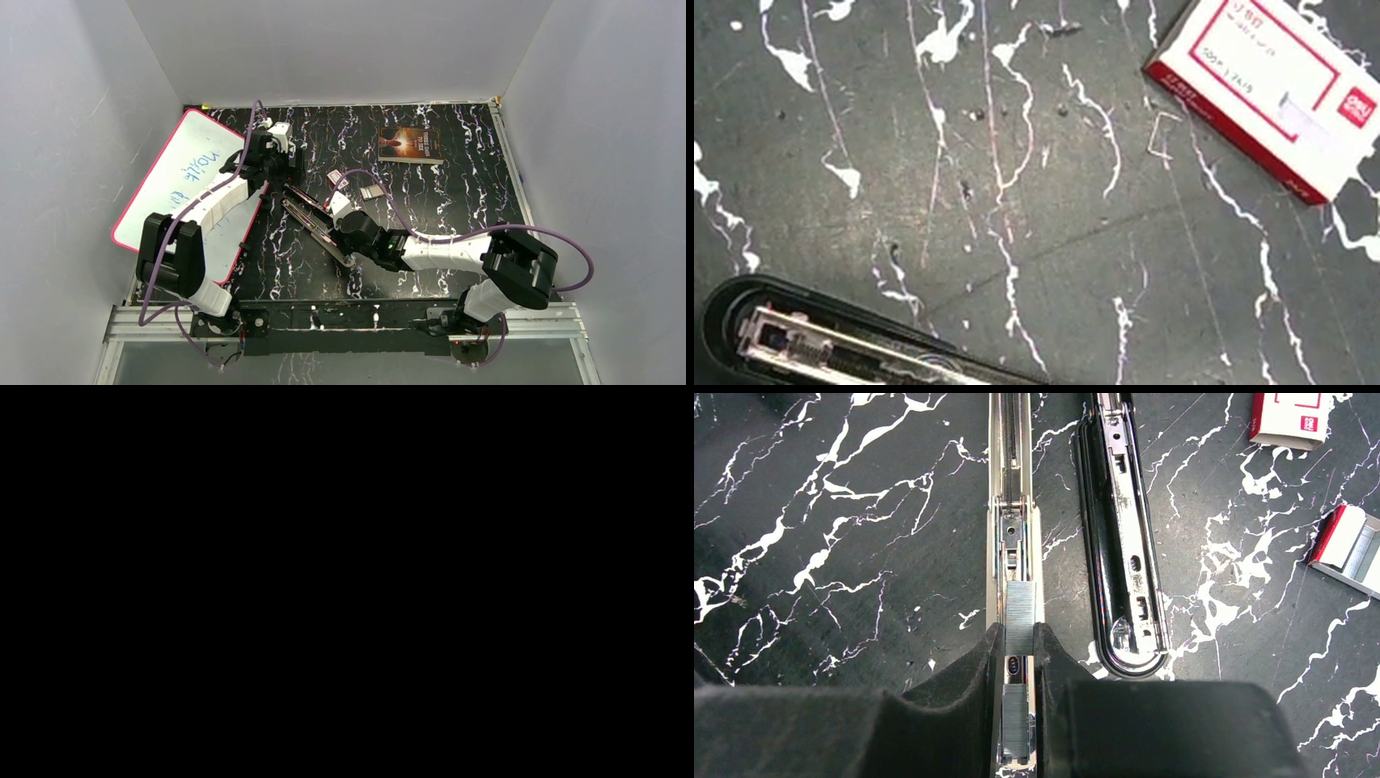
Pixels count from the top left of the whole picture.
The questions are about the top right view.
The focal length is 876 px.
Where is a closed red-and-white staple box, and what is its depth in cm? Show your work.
Position in the image: (1266, 79)
Edges: (1183, 10), (1364, 157)
Apparent span = sqrt((1364 - 1183)**2 + (157 - 10)**2) = 233 px
Physical span ~ 7.0 cm
Depth = focal length * physical span / apparent span = 876 * 7.0 / 233 = 26.3 cm
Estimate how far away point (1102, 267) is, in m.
0.260
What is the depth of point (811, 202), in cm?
24.4
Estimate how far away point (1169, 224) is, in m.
0.263
